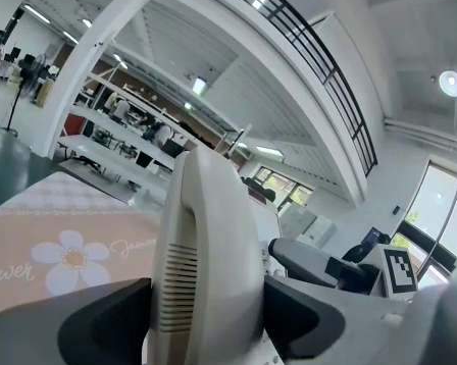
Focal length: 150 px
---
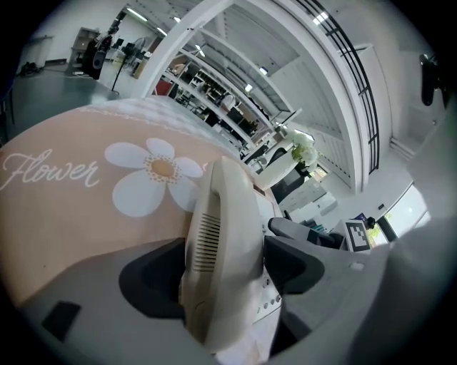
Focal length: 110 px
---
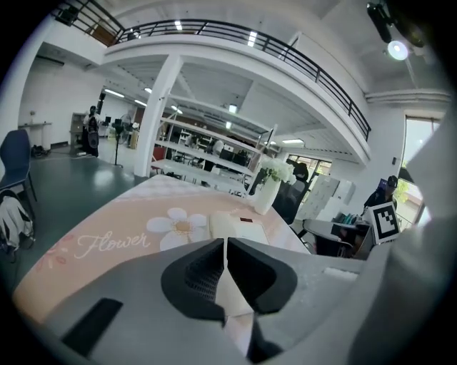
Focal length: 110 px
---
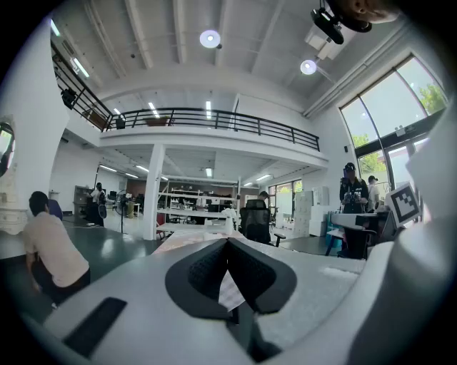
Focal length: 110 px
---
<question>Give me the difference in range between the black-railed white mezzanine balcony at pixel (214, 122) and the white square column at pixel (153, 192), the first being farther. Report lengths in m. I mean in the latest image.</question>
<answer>Compared with the white square column at pixel (153, 192), the black-railed white mezzanine balcony at pixel (214, 122) is farther from the lens by 0.72 meters.</answer>
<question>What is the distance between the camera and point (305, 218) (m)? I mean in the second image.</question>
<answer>The z-distance from the camera to point (305, 218) is 2.79 meters.</answer>
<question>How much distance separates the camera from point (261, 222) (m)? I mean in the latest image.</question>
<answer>The z-distance from the camera to point (261, 222) is 1.62 meters.</answer>
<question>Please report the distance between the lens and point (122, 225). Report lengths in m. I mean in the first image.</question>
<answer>Point (122, 225) is at a depth of 0.41 meters.</answer>
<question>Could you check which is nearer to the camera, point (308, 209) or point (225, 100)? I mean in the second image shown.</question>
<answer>Depth-wise, of point (308, 209) and point (225, 100), the nearer is point (225, 100).</answer>
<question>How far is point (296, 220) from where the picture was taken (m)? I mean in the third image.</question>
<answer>The camera sees point (296, 220) at a depth of 2.77 meters.</answer>
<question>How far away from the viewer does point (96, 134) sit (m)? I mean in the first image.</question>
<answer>Along the camera's viewing axis, point (96, 134) is 2.11 meters out.</answer>
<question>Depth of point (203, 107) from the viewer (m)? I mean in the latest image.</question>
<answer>Point (203, 107) lies at roughly 5.09 meters from the camera.</answer>
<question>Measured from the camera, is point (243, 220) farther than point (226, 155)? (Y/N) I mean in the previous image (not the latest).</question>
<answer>N</answer>
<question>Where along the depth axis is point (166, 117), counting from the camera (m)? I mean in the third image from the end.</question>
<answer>The estimated depth of point (166, 117) from the camera is 0.28 meters.</answer>
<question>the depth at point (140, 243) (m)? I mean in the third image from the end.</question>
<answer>Point (140, 243) has a depth from the camera of 0.08 meters.</answer>
